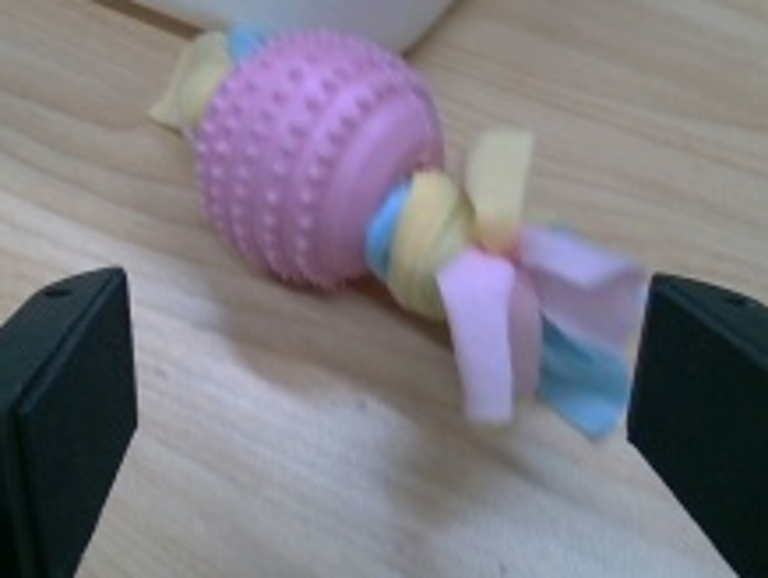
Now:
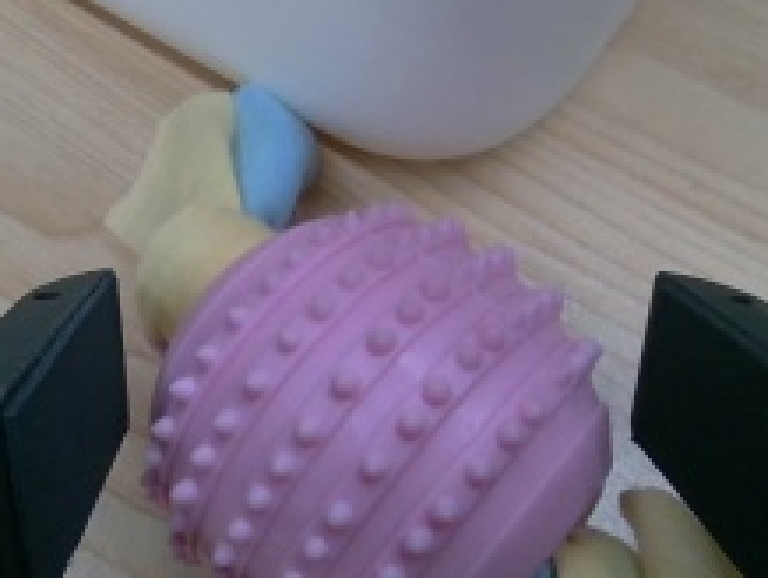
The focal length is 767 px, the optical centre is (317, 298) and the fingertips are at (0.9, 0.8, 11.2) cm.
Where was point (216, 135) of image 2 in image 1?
[218, 46]
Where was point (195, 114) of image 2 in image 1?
[203, 45]
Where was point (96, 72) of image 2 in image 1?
[134, 45]
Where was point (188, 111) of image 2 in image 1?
[198, 44]
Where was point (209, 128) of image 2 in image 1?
[213, 44]
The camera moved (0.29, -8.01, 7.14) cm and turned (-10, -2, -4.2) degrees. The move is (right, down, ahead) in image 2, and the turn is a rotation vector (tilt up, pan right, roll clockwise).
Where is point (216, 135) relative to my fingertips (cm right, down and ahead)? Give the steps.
In image 1: (218, 46)
Lens distortion: small
Corrected for the turn = (218, 46) rotated by (10, 2, 4.2) degrees = (264, -118)
Shift in y = -118 - 135 = -253 px
Pixels from centre = -118 - 298 = -416 px
Depth = (focal length * move down - pixels from centre * move ahead) / shift = (767 * (-8.01) - (-416) * 7.14) / (-253) = (-6143.67 - (-2970.24)) / (-253) = -3173.43 / (-253) = 12.5 cm
Right of the camera = (x - centre x) * depth / focal length = (216 - 317) * 12.5 / 767 = -1.6 cm
Down from the camera = (y - centre y) * depth / focal length = (135 - 298) * 12.5 / 767 = -2.7 cm
From the fingertips = (right, down, depth) - fingertips = (-1.6, -2.7, 12.5) - (0.9, 0.8, 11.2) = (-2.5, -3.5, 1.3) cm
Would closing now pinch that exact spot? no
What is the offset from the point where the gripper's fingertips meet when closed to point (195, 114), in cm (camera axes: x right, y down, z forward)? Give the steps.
In image 1: (203, 45)
Lens distortion: small
Corrected for the turn = (203, 45) rotated by (10, 2, 4.2) degrees = (248, -120)
Shift in y = -120 - 114 = -234 px
Pixels from centre = -120 - 298 = -418 px
Depth = (focal length * move down - pixels from centre * move ahead) / shift = (767 * (-8.01) - (-418) * 7.14) / (-234) = (-6143.67 - (-2984.52)) / (-234) = -3159.15 / (-234) = 13.5 cm
Right of the camera = (x - centre x) * depth / focal length = (195 - 317) * 13.5 / 767 = -2.1 cm
Down from the camera = (y - centre y) * depth / focal length = (114 - 298) * 13.5 / 767 = -3.2 cm
From the fingertips = (right, down, depth) - fingertips = (-2.1, -3.2, 13.5) - (0.9, 0.8, 11.2) = (-3.0, -4.0, 2.3) cm
Would closing now pinch that exact spot? no
